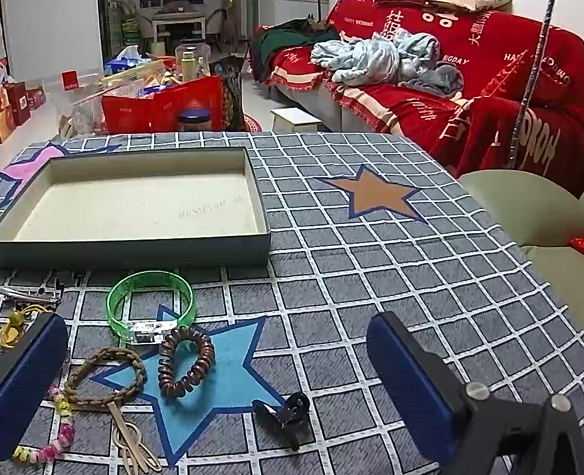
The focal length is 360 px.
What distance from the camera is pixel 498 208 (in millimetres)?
619

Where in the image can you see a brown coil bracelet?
(186,362)

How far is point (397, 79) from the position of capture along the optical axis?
1538 millimetres

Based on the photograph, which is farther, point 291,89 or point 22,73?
point 22,73

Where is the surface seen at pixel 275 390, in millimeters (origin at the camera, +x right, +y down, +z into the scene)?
(-7, 107, 233)

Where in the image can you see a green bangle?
(151, 300)

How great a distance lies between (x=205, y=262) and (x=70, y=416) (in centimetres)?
18.2

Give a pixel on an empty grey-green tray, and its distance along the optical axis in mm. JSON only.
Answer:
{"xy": [133, 253], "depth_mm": 298}

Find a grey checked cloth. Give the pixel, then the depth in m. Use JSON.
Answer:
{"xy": [369, 283], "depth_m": 0.333}

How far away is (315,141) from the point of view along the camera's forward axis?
620 mm

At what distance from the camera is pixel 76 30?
3505 millimetres

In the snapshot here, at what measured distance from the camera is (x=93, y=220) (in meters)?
0.360

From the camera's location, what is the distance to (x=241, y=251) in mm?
323

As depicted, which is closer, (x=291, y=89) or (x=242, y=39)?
(x=291, y=89)

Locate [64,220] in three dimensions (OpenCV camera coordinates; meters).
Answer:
(-0.266, -0.018, 0.357)

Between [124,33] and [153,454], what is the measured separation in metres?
6.135

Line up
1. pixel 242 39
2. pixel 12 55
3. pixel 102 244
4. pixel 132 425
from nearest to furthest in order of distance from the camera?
pixel 132 425, pixel 102 244, pixel 12 55, pixel 242 39

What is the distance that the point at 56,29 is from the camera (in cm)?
334.4

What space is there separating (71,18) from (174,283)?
505.3 centimetres

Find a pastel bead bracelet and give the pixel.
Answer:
[52,427]

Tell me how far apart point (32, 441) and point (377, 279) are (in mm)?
320

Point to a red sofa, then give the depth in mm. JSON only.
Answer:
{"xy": [486, 52], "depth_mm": 1390}

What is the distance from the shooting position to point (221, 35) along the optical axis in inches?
200.49
